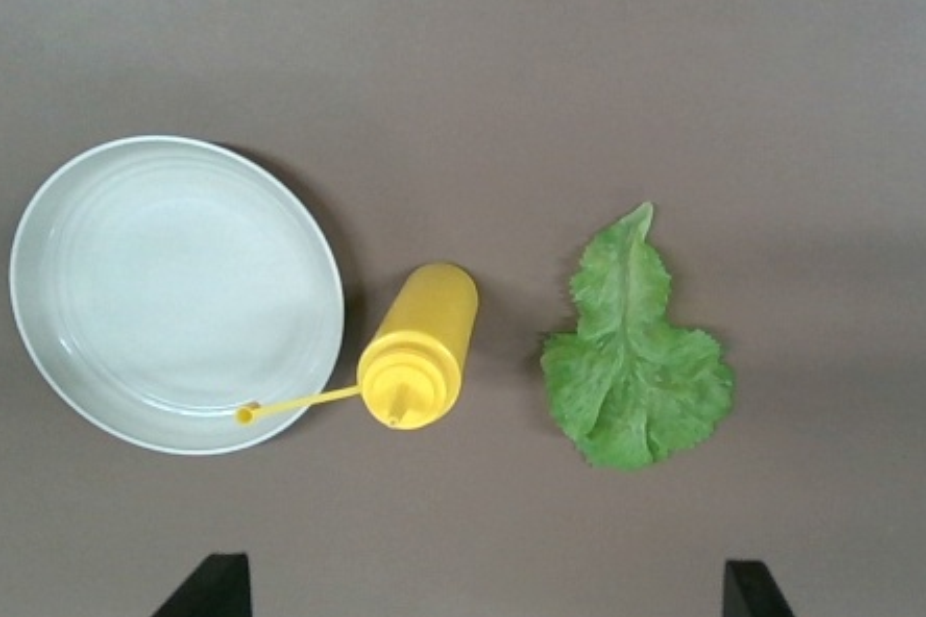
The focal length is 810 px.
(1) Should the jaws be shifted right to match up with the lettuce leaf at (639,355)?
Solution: Yes
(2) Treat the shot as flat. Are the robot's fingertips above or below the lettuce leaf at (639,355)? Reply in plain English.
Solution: In the shot, the robot's fingertips are below the lettuce leaf at (639,355).
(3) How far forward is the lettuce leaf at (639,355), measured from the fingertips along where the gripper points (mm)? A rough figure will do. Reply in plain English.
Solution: 332mm or so.
